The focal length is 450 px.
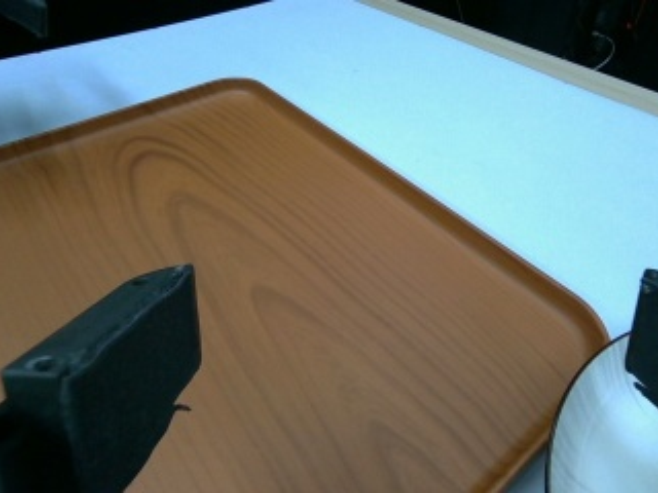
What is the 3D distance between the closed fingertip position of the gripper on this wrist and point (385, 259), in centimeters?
14.1

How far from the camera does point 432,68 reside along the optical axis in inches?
16.99

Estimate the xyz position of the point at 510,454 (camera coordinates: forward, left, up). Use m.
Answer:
(0.170, -0.072, -0.082)

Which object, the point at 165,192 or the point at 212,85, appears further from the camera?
the point at 212,85

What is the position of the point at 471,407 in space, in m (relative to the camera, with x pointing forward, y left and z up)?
(0.186, -0.061, -0.069)

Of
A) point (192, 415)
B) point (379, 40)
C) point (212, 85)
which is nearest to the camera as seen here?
point (192, 415)

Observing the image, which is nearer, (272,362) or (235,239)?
(272,362)

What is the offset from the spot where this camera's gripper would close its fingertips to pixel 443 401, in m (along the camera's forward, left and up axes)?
(0.078, -0.031, -0.061)

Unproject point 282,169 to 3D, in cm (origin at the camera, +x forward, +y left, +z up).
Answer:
(32.3, 3.2, 5.5)

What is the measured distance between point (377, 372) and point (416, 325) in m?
0.032

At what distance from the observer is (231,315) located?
0.234m

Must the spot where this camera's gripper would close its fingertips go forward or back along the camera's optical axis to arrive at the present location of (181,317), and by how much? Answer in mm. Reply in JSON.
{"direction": "back", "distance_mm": 27}

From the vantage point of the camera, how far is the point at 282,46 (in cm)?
49.6

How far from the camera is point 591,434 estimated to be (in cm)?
15.5

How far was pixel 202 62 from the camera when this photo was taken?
477mm

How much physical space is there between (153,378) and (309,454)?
12.3 cm

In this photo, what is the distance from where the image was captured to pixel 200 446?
0.611 ft

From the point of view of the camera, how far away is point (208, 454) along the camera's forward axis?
0.184 m

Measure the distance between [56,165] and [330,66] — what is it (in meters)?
0.258

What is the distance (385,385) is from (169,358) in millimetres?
136

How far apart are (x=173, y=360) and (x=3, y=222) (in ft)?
0.948

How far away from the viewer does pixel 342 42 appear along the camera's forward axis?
1.629 feet

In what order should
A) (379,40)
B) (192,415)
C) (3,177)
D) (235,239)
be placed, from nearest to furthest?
1. (192,415)
2. (235,239)
3. (3,177)
4. (379,40)

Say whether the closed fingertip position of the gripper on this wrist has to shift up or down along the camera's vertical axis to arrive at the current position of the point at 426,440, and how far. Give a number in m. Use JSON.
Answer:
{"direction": "down", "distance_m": 0.072}

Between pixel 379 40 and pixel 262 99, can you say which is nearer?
pixel 262 99

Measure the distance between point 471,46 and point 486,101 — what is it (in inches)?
4.90

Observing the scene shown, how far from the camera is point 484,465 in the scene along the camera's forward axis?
0.169m
